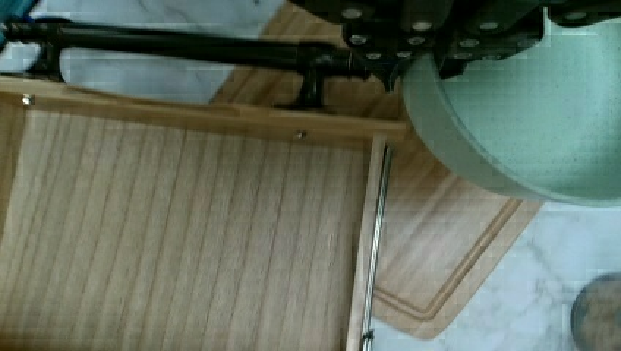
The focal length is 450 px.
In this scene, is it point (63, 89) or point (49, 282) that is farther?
point (49, 282)

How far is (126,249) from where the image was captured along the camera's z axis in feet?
1.345

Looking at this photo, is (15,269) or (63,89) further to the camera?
(15,269)

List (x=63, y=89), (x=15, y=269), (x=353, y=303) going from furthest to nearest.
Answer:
(x=15, y=269)
(x=63, y=89)
(x=353, y=303)

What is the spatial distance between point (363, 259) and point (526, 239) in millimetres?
180

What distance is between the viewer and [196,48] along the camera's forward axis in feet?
1.184

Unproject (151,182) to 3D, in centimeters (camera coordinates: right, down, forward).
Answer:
(-15.1, 1.0, 41.2)

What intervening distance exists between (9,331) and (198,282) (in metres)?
0.184

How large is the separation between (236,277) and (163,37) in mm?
210

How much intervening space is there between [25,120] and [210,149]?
7.27 inches

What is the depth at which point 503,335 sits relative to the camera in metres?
0.392

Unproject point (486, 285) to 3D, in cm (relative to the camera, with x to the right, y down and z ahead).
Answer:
(14.8, 10.1, 39.6)

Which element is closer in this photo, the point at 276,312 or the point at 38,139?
the point at 276,312

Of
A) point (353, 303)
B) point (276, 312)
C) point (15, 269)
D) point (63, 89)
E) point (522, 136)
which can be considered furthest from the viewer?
point (15, 269)

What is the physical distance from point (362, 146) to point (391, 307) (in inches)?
5.68

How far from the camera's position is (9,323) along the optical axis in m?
0.413

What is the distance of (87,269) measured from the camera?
412 mm

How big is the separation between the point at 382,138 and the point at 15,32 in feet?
1.055

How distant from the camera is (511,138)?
193 millimetres

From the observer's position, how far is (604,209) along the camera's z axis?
396mm

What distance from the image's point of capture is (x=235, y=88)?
43.9 cm

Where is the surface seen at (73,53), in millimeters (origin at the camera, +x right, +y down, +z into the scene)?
(-246, -119, 458)

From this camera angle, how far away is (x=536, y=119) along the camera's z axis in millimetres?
196
